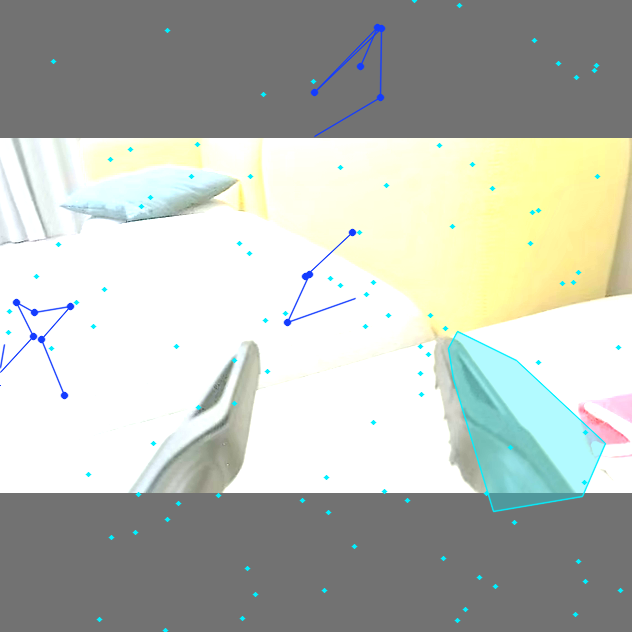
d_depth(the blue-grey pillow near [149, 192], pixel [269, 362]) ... 98.2 cm
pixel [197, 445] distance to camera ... 7.4 cm
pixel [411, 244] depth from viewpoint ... 75.4 cm
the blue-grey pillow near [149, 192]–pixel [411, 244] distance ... 113.7 cm
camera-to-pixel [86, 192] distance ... 166.0 cm
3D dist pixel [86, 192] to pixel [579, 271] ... 164.2 cm
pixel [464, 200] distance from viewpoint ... 61.9 cm
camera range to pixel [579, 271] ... 68.1 cm
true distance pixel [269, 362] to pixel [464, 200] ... 35.5 cm
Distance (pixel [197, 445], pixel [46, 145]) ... 375.9 cm
